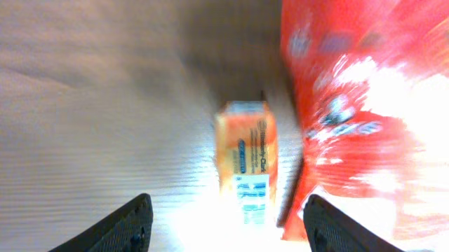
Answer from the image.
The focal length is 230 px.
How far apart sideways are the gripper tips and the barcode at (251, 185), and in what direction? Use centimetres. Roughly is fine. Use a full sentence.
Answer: Lining my fingers up with the barcode at (251, 185) takes a sideways move of 1 cm to the right.
